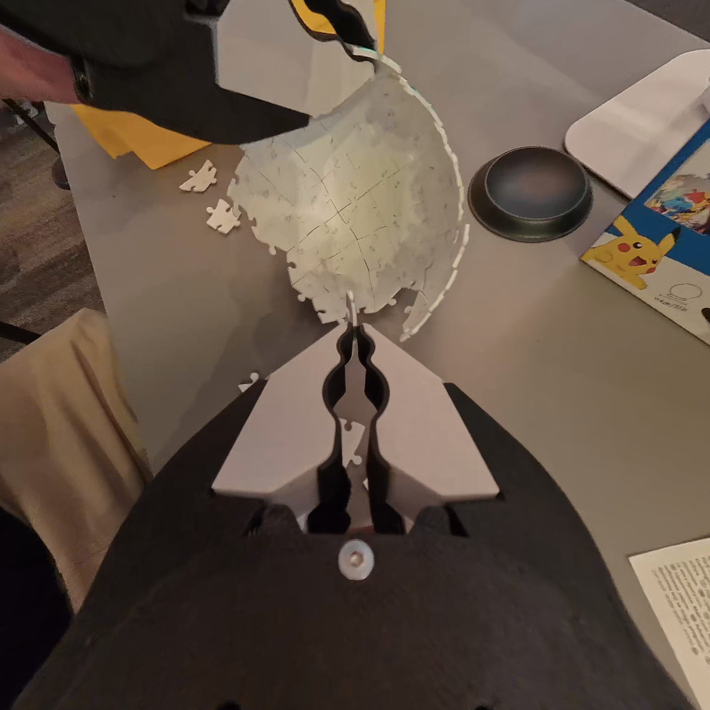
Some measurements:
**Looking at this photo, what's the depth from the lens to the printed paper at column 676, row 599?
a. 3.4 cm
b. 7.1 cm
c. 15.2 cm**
c

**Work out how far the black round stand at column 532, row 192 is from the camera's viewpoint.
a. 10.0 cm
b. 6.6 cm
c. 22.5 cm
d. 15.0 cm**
c

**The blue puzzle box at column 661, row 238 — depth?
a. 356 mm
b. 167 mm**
b

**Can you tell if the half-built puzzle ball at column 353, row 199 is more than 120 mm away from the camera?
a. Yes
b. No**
a

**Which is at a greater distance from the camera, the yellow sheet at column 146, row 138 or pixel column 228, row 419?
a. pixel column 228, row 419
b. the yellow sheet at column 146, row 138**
b

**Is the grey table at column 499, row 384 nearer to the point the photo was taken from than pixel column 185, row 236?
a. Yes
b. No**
a

